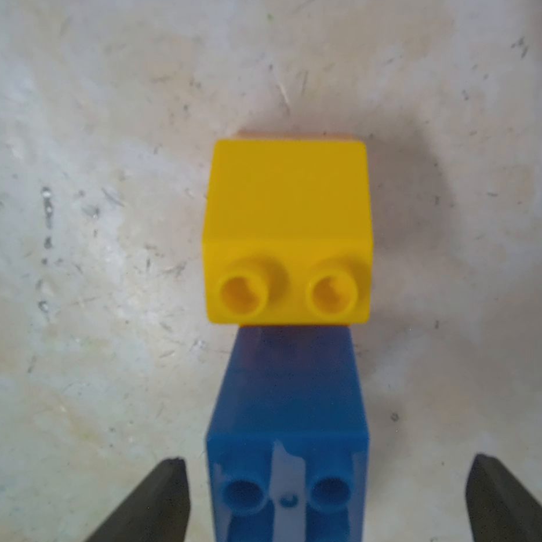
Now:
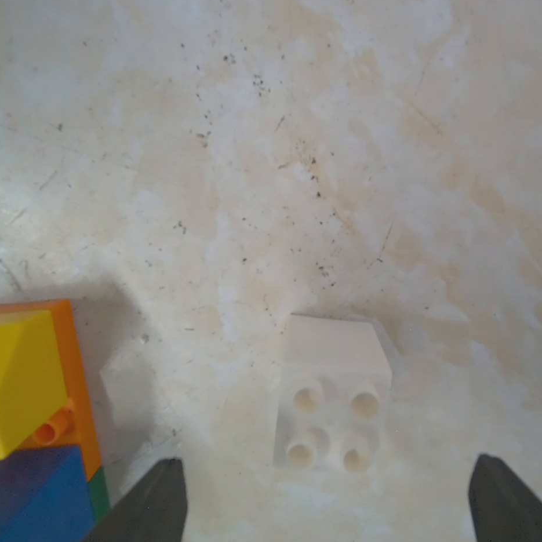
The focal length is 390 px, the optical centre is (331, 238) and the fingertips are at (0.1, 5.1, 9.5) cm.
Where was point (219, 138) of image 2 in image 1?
out of view
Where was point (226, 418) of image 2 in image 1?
[503, 312]
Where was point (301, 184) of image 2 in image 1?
out of view
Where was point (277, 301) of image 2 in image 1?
out of view
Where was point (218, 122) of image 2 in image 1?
out of view
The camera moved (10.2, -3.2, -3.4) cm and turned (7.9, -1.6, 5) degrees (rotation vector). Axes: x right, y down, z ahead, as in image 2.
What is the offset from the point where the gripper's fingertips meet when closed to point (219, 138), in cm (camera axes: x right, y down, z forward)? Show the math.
Same point in image 1: out of view, so can't triangulate
Estimated depth ~ 13.5 cm
Right of the camera ~ -3.9 cm
Down from the camera ~ -3.2 cm
From the fingertips = (right, down, depth) - fingertips = (-3.9, -3.2, 13.5) - (0.1, 5.1, 9.5) = (-4.0, -8.3, 4.0) cm
Between the fingers? no
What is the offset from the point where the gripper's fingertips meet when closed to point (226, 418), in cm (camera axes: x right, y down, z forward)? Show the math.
Same point in image 1: (503, 312)
Lens distortion: small
Without the rotation = (503, 312) rotated by (-7.9, 1.6, -5) degrees = (531, 354)
Shift in x = 531 - 226 = 305 px
Pixels from centre = 531 - 331 = 200 px
Depth = (focal length * move right - pixels from centre * move ahead) / shift = (390 * 10.2 - 200 * (-3.4)) / 305 = (3978 - (-680)) / 305 = 4658 / 305 = 15.3 cm
Right of the camera ~ -4.1 cm
Down from the camera ~ 6.5 cm
From the fingertips = (right, down, depth) - fingertips = (-4.1, 6.5, 15.3) - (0.1, 5.1, 9.5) = (-4.2, 1.4, 5.8) cm
Between the fingers? no
